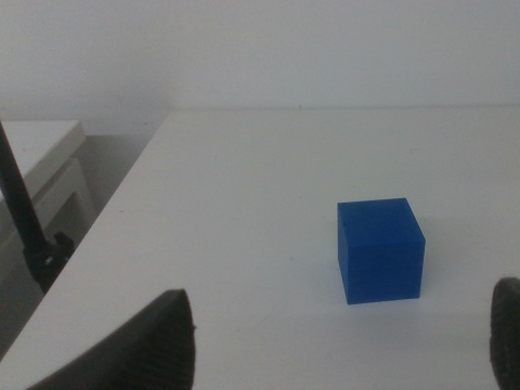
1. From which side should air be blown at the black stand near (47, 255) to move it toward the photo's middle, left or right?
left
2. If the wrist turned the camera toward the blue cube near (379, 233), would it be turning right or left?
right
